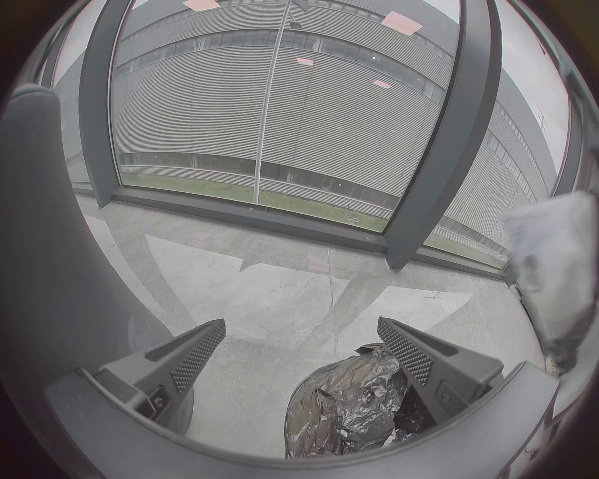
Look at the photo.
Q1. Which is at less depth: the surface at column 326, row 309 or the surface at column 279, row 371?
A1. The surface at column 279, row 371

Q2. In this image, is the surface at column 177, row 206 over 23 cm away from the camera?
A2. Yes

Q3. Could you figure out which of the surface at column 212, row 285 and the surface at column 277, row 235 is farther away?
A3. The surface at column 277, row 235

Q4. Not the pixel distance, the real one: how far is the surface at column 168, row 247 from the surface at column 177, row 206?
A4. 21.3 cm

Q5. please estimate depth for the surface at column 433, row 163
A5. 41.3 cm

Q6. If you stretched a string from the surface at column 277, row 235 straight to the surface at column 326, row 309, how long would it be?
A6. 32.2 cm

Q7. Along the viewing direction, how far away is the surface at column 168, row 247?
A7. 44.9 cm

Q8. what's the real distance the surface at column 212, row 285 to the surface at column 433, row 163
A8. 78.5 cm

